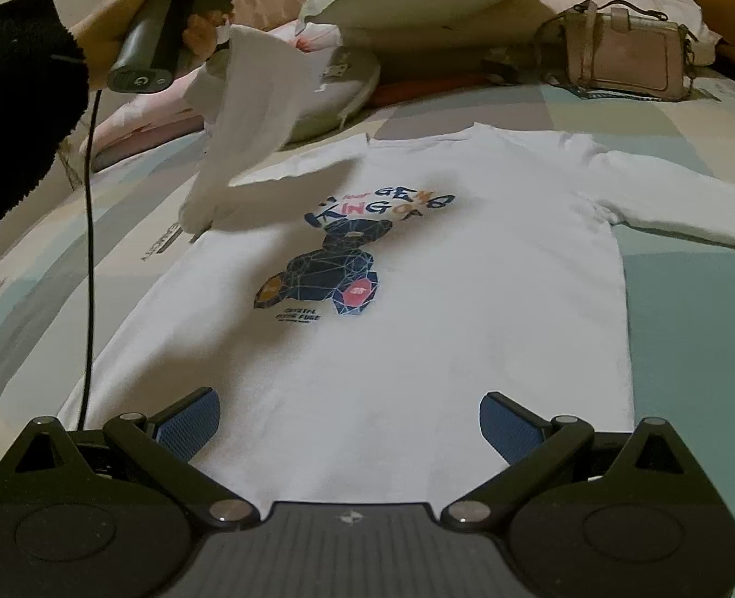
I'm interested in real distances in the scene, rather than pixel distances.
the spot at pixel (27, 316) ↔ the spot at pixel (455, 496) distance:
63.0 centimeters
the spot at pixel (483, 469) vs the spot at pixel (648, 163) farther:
the spot at pixel (648, 163)
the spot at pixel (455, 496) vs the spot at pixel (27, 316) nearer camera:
the spot at pixel (455, 496)
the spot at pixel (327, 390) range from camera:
22.3 centimeters
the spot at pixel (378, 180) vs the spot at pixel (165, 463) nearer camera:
the spot at pixel (165, 463)
